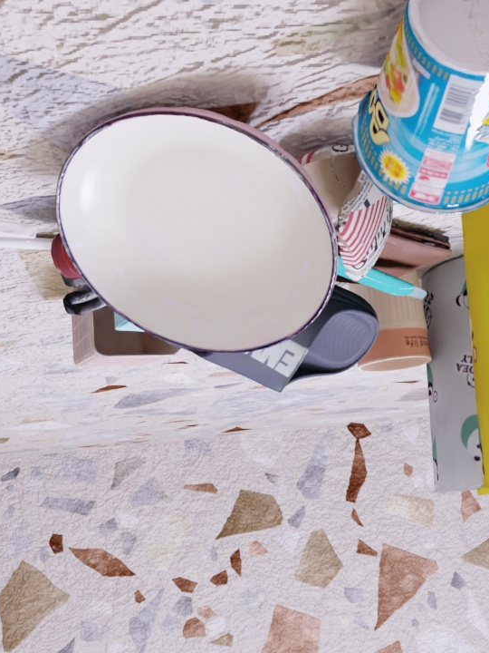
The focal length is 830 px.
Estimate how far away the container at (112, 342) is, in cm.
84.7
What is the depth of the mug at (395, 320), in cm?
94.2
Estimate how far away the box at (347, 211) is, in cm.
63.9
